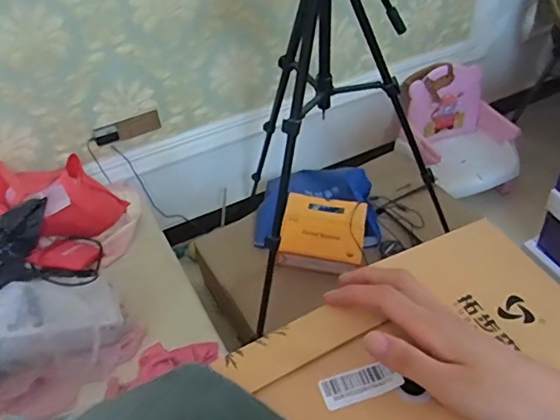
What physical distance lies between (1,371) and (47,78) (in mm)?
785

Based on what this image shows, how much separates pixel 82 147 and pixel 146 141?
18.8cm

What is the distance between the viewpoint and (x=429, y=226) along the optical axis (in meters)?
1.545

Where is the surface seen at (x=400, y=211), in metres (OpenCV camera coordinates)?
(0.373, 0.003, 1.668)

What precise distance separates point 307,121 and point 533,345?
1463 mm

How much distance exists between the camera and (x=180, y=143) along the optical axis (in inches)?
68.03

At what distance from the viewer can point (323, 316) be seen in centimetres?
35.7

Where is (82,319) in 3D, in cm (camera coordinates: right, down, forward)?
(-40.4, 22.3, 110.3)

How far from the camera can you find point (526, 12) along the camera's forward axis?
2078mm

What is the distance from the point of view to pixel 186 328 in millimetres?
1263

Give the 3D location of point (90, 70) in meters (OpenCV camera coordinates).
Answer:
(-0.512, -0.378, 1.459)

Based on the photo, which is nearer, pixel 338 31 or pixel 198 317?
pixel 198 317

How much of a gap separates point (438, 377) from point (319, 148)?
1.852 meters

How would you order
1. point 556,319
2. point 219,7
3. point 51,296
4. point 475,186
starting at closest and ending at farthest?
point 556,319 → point 51,296 → point 219,7 → point 475,186

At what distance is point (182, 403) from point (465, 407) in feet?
0.515

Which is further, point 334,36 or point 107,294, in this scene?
point 334,36

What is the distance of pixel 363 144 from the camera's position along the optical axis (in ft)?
6.765

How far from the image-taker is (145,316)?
1.267 meters

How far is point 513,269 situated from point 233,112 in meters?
1.180

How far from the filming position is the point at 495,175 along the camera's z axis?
190.6 centimetres

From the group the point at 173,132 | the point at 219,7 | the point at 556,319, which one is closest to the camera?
the point at 556,319

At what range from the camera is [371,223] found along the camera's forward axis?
1.573 meters

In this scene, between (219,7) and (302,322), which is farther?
(219,7)
